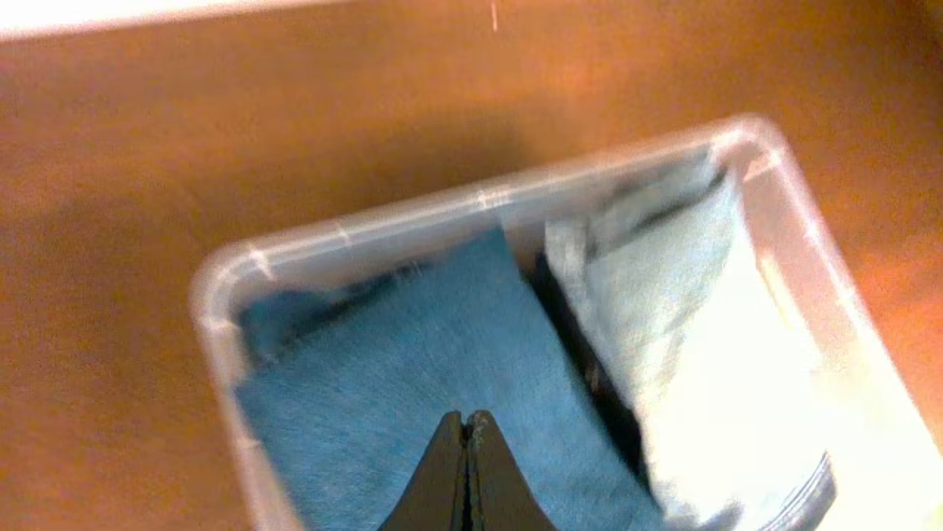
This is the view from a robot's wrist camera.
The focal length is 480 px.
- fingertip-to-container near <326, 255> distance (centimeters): 18
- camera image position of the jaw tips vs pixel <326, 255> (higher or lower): lower
